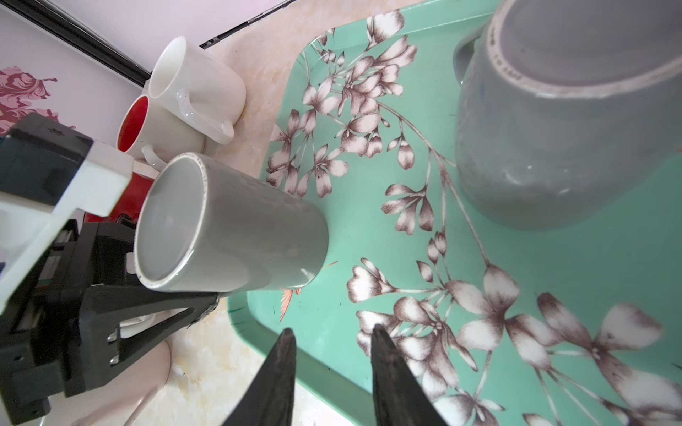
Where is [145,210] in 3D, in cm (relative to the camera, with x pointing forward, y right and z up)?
(16.1, -12.6, -0.4)

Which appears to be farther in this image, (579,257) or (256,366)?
(256,366)

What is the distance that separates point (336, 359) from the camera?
187 mm

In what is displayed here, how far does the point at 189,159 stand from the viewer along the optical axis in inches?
5.72

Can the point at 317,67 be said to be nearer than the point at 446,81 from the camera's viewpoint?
No

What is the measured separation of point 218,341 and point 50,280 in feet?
0.509

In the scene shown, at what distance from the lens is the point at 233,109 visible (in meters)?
0.329

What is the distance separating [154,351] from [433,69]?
40.5 cm

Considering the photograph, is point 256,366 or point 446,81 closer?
point 446,81

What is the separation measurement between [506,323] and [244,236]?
166 mm

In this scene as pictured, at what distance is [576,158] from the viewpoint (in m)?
0.082

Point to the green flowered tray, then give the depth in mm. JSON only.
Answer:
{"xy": [369, 229], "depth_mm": 201}

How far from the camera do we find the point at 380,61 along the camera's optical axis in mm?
240

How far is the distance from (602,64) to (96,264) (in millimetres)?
284

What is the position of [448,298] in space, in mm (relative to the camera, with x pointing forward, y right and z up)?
(160, 78, -58)

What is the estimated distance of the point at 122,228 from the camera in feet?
0.660

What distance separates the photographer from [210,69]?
297mm

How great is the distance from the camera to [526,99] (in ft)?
0.256
